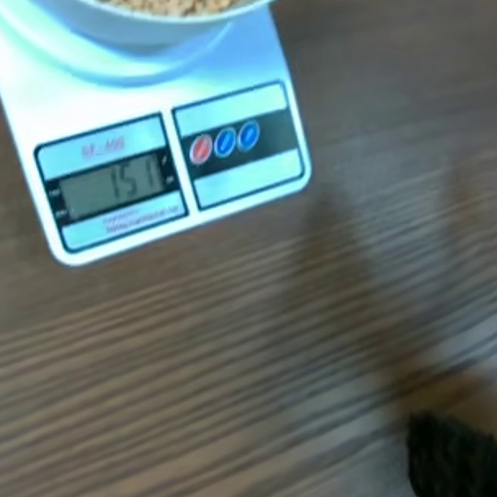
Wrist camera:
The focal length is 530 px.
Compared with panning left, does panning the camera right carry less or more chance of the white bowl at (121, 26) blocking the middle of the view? less
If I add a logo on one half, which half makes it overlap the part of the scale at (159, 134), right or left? left
